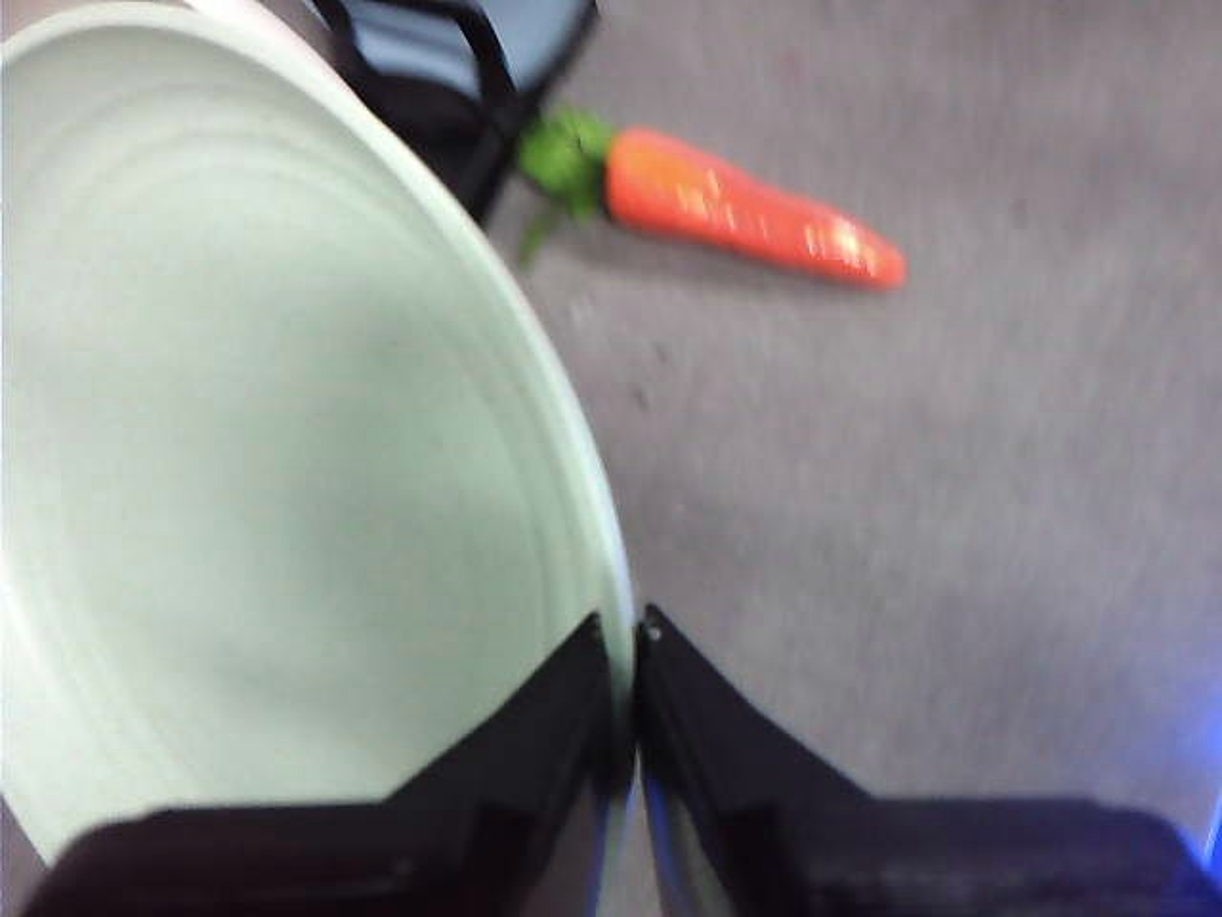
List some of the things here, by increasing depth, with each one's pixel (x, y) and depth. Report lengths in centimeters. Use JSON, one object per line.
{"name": "orange toy carrot", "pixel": [648, 180], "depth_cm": 40.2}
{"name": "black plastic object", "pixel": [470, 144], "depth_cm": 46.0}

